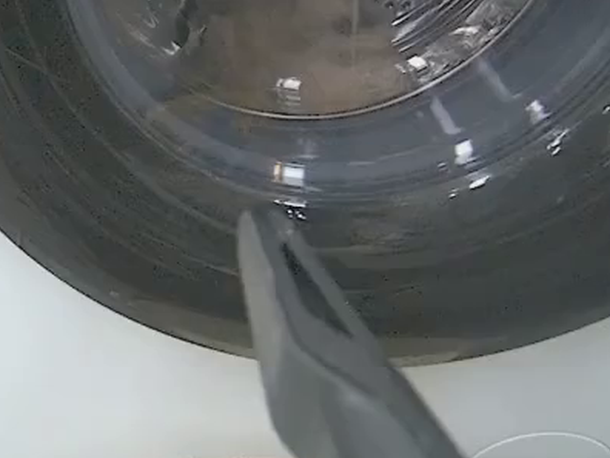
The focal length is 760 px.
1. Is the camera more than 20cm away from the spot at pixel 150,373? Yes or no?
yes
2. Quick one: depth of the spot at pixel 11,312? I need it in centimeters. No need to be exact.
50
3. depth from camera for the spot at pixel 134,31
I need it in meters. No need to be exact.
0.42
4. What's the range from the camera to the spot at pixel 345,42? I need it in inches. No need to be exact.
18
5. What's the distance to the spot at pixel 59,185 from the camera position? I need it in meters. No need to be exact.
0.41
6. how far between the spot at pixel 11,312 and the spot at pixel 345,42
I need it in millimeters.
283
